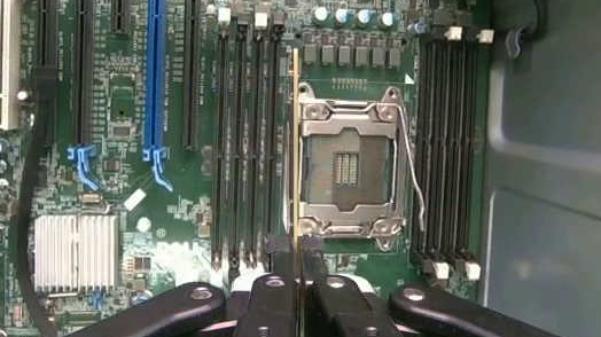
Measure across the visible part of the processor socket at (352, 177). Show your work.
Real size ≈ 8.3 cm
Opposite edges: (352, 237), (353, 101)
Apparent size = √((353 − 352)² + (237 − 101)²) = 136 px
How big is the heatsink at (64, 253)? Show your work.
Real size ≈ 4.7 cm
Opposite edges: (34, 253), (118, 253)
Apparent size = 118 − 34 = 84 px
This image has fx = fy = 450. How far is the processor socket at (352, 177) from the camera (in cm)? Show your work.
Depth = focal length × real size / apparent size = 450 × 8.3 / 136 = 27.5 cm
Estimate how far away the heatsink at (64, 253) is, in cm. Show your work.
Depth = focal length × real size / apparent size = 450 × 4.7 / 84 = 25.2 cm
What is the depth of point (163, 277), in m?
0.269
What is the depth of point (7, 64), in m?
0.242
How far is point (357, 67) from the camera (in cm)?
27.6
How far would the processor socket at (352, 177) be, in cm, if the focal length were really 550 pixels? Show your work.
Depth = focal length × real size / apparent size = 550 × 8.3 / 136 = 33.6 cm
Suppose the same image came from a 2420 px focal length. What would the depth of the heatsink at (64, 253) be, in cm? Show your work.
Depth = focal length × real size / apparent size = 2420 × 4.7 / 84 = 135.4 cm
